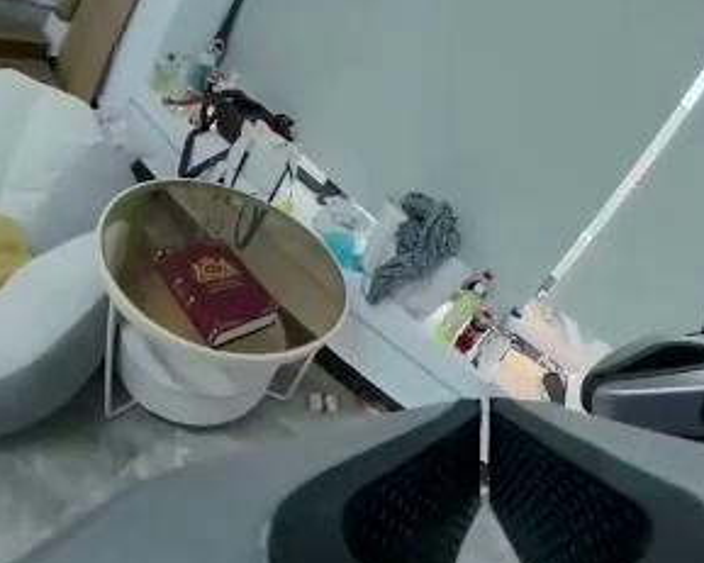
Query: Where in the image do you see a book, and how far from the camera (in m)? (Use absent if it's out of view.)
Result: (213, 293), 0.747 metres
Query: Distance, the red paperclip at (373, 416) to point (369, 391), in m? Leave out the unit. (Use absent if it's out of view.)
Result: absent
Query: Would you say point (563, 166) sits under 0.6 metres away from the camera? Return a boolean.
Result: false
